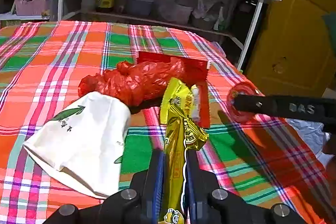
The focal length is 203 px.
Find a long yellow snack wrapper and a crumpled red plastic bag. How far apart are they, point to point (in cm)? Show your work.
Long yellow snack wrapper: at (178, 135), depth ~ 12.5 cm
Crumpled red plastic bag: at (132, 79), depth ~ 20.8 cm
Offset across the image ~ 6.5 cm
Depth offset = 20.8 - 12.5 = 8.3 cm
Straight-line distance = sqrt(offset across the image**2 + depth offset**2) = sqrt(6.5**2 + 8.3**2) = 10.5 cm
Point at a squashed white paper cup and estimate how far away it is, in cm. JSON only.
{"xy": [82, 139], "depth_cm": 15.3}
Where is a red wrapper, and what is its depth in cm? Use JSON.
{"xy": [174, 61], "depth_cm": 23.5}
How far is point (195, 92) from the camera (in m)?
0.228
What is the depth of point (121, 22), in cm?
121.1
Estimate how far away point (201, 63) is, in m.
0.250
